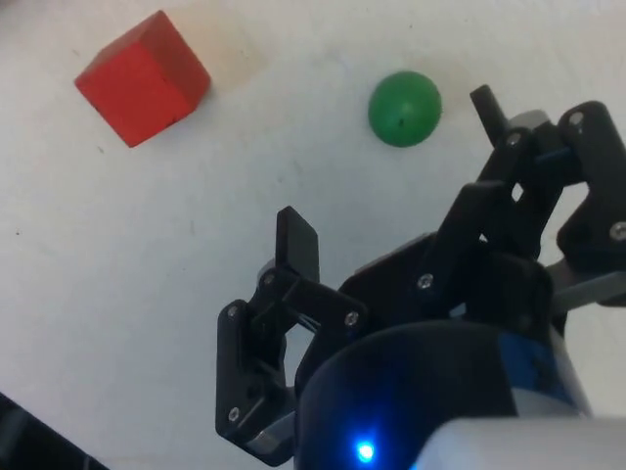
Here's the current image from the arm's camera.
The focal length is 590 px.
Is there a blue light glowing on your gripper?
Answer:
Yes, a blue light is glowing on the gripper.
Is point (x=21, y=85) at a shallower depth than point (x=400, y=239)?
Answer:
Yes.
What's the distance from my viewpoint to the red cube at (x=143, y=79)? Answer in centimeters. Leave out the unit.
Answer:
32.8
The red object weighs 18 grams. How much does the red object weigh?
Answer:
18 grams
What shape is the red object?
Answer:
A cube
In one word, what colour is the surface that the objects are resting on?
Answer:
White
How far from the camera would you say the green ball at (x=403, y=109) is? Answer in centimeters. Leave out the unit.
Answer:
34.1
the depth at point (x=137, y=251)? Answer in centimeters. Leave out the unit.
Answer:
47.2
